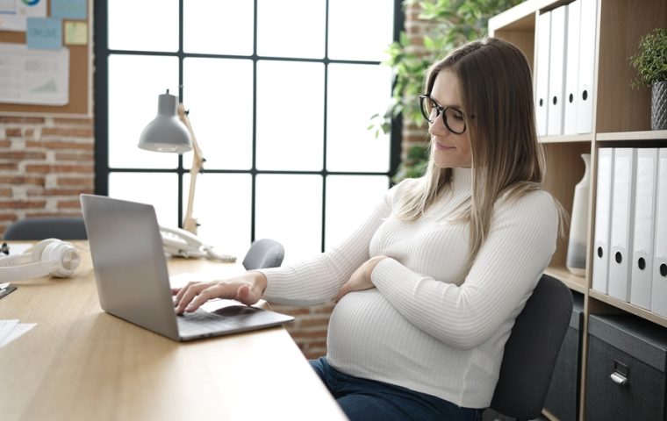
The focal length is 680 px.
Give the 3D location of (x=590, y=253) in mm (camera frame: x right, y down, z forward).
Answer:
(848, 143, 2230)

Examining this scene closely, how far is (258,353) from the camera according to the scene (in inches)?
46.2

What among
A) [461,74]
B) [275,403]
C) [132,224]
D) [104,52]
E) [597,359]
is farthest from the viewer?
[104,52]

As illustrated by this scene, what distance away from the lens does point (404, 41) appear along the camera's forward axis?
346 centimetres

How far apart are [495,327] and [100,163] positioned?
106 inches

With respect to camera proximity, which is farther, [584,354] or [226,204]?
[226,204]

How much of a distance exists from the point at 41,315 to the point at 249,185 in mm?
2317

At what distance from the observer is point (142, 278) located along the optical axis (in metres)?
1.26

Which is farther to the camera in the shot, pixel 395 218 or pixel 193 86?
pixel 193 86

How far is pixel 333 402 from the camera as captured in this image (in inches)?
37.1

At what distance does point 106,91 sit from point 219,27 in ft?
2.24

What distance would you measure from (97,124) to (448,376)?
267cm

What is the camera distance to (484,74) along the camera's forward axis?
5.04 ft

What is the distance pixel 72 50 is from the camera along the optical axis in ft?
10.9

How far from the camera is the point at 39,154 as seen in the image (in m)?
3.33

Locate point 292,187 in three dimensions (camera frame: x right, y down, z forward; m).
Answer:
(-0.23, -0.13, 3.78)

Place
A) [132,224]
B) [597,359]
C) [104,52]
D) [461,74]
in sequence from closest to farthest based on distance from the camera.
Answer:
[132,224], [461,74], [597,359], [104,52]

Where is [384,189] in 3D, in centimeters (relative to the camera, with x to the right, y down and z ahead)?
(29, -12, 386)

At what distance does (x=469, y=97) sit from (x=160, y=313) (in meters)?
0.83

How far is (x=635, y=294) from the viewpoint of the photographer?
6.57ft

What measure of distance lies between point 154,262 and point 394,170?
2749 mm

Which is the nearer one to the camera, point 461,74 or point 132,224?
point 132,224

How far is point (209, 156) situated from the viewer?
3.66 metres
